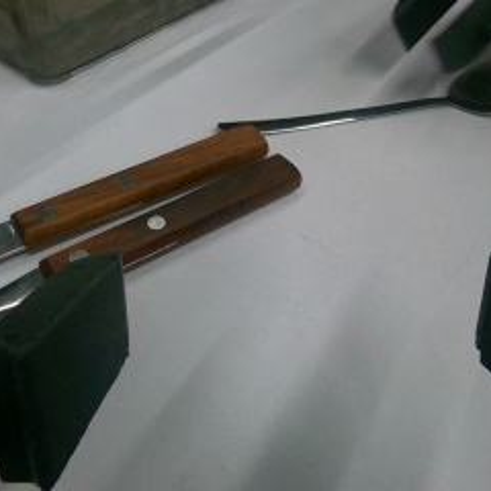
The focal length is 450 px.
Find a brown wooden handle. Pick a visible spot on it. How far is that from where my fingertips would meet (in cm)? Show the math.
Where the fingertips would meet: pixel (299, 275), depth ≈ 11.4 cm
Brown wooden handle: pixel (179, 170), depth ≈ 16.6 cm
Forward = object depth - fingertip depth = 16.6 - 11.4 = 5.2 cm
Right of the fingertips ≈ -4.1 cm
Down from the fingertips ≈ -3.5 cm
Distance = √(forward² + right² + down²) = √(5.2² + (-4.1)² + (-3.5)²) = 7.5 cm
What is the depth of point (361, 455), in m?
0.123
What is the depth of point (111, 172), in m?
0.171
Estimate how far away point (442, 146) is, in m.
0.218
